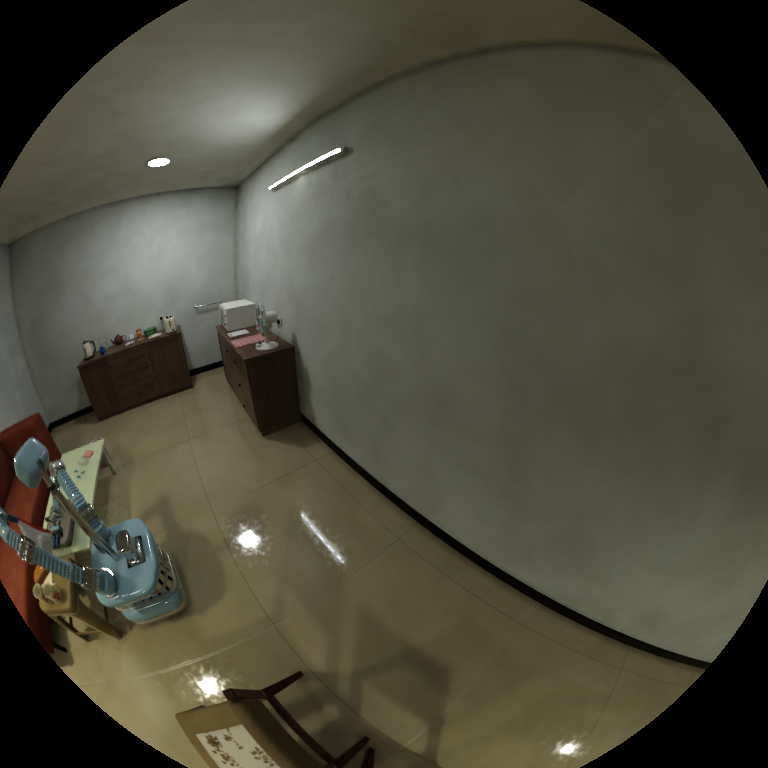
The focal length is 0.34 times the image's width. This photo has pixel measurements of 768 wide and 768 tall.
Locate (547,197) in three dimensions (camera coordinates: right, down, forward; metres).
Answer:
(0.553, -0.630, 0.593)

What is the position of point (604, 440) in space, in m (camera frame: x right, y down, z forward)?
(0.801, 0.205, 0.689)

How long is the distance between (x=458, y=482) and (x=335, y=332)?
1.200 meters

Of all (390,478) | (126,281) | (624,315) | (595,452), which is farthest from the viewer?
(126,281)

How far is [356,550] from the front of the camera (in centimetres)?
141.3

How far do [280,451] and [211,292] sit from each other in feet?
8.551

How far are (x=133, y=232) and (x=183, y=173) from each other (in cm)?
109.7

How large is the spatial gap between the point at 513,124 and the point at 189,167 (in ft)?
9.673

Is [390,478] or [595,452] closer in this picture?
[595,452]

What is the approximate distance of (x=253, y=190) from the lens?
2162 millimetres

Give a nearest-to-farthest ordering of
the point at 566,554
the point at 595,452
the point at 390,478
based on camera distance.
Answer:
the point at 595,452 → the point at 566,554 → the point at 390,478

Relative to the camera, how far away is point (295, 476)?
1.919 metres

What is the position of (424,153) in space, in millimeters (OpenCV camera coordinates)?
(181, -1029, 827)

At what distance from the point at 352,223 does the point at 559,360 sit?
1.258 metres

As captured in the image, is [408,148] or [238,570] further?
[238,570]

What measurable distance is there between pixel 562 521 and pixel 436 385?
0.902m

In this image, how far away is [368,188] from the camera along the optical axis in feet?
3.647

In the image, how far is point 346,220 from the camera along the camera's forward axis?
4.269 feet

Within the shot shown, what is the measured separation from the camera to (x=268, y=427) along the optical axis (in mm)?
2295

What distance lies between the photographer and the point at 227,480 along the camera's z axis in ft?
5.752

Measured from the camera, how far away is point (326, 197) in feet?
4.456

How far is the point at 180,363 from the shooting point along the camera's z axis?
266.0 cm

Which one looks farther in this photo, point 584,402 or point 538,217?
point 584,402
